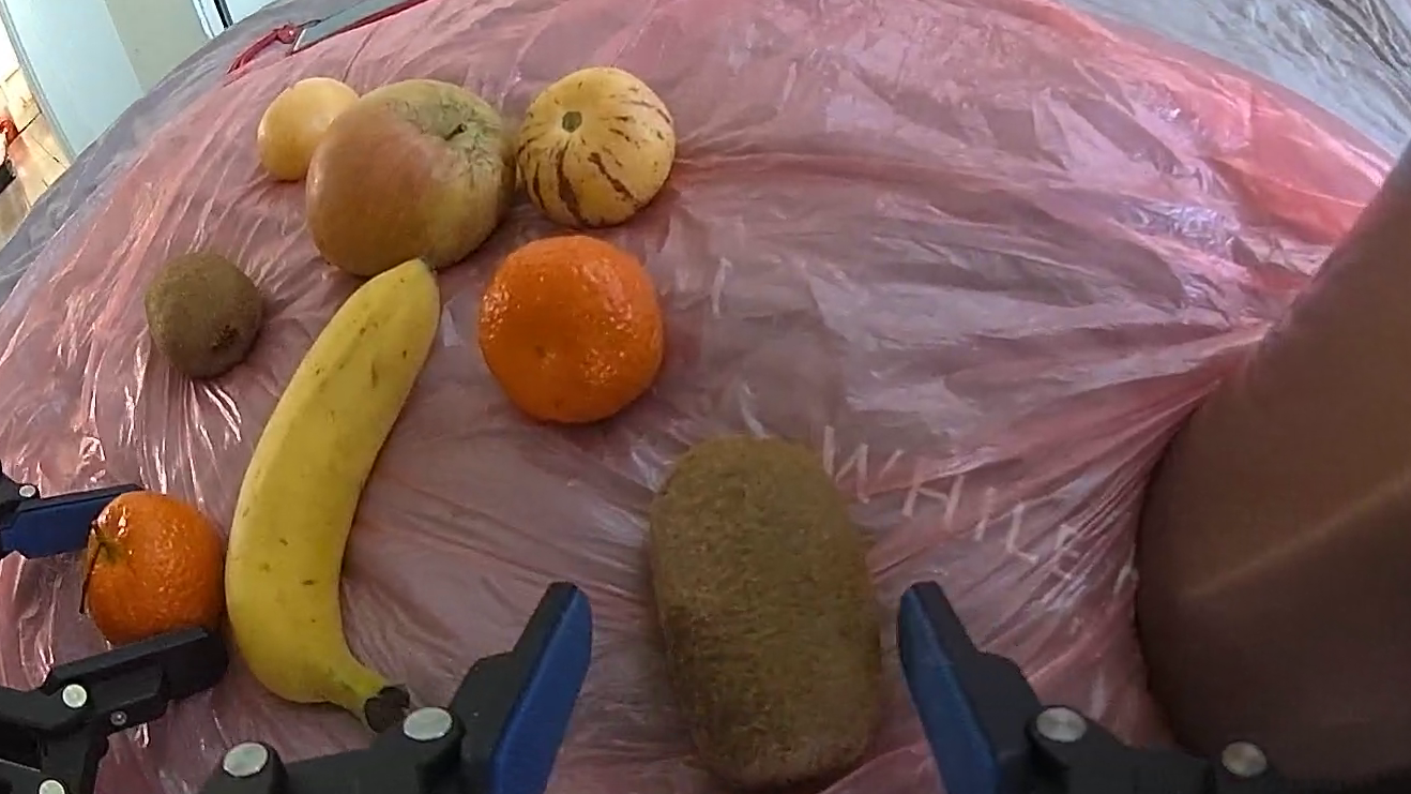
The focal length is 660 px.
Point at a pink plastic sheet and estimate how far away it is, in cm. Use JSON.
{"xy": [962, 234], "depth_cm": 17.6}
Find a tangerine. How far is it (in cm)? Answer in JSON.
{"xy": [570, 316], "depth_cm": 14.4}
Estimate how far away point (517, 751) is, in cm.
7.5
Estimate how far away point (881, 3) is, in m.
0.250
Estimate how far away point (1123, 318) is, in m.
0.163
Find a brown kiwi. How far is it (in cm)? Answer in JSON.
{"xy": [765, 601], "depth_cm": 11.7}
